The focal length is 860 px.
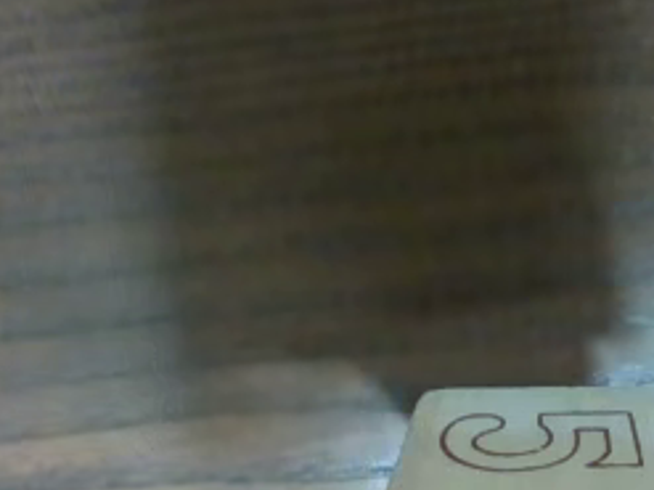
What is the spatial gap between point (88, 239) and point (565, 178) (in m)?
0.063

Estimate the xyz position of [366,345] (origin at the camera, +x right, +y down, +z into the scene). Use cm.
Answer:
(0.6, 1.4, 12.1)

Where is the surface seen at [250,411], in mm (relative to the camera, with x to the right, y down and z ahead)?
(-10, 23, 125)

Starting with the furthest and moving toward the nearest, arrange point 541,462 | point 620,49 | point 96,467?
point 96,467, point 620,49, point 541,462

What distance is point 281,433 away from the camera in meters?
0.125

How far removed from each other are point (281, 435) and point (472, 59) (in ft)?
0.191

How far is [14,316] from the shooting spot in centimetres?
12.7

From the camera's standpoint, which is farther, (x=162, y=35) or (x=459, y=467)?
(x=162, y=35)

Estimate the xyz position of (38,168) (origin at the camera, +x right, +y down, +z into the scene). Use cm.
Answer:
(-3.6, -1.0, 12.2)

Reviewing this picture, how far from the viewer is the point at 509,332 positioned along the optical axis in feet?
0.386

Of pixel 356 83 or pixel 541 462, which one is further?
pixel 356 83

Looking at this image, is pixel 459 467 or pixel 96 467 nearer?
pixel 459 467

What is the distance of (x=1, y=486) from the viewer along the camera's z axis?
0.434ft

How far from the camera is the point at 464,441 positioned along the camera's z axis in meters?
0.082

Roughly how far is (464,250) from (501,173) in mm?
12

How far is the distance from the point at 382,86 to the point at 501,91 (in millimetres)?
16

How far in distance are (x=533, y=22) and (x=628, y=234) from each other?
0.102ft

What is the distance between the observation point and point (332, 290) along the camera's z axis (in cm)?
12.0

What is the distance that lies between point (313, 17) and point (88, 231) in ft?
0.134

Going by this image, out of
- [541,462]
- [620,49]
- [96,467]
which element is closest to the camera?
[541,462]

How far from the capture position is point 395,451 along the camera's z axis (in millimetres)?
124

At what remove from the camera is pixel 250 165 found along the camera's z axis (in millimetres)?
118

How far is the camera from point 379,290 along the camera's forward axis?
11.9cm
